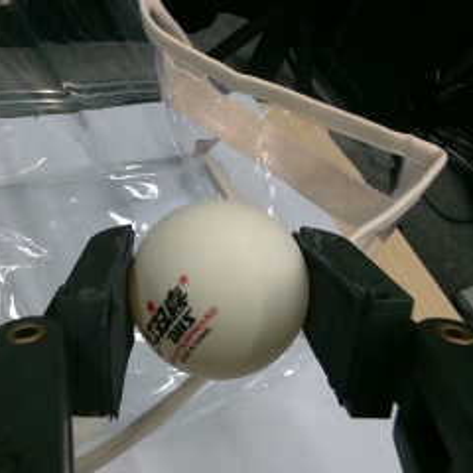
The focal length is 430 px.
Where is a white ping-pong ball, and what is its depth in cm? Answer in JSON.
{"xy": [219, 276], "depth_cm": 7.7}
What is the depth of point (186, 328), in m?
0.078
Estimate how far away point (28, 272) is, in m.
0.319
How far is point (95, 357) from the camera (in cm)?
7.2
